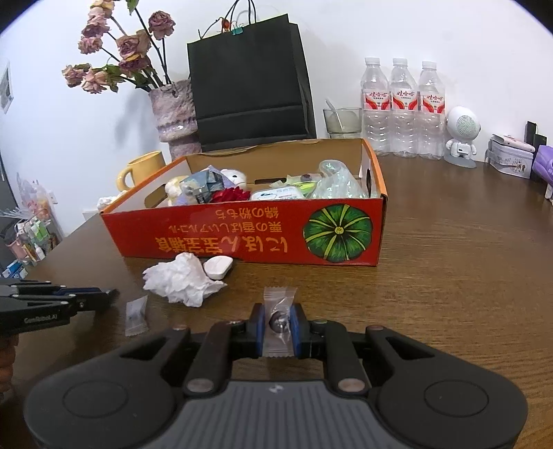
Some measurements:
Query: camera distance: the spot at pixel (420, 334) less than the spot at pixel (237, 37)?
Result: yes
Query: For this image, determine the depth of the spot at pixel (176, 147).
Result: Approximately 23.2 inches.
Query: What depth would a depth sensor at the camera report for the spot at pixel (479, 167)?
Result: The spot at pixel (479, 167) sits about 16.6 inches away.
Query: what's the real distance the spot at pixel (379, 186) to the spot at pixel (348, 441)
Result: ~7.9 inches
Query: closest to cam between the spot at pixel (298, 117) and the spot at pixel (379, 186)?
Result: It looks like the spot at pixel (379, 186) is nearer.
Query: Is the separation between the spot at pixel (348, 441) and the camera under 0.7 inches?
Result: no
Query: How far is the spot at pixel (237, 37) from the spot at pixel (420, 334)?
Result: Roughly 23.1 inches.
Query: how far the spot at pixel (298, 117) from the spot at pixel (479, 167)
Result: Best guess: 16.6 inches.
